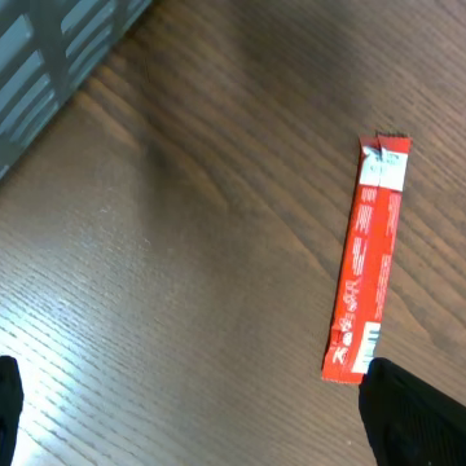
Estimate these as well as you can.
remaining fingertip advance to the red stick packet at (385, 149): 7.4 inches
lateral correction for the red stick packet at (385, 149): 4.9 inches to the right
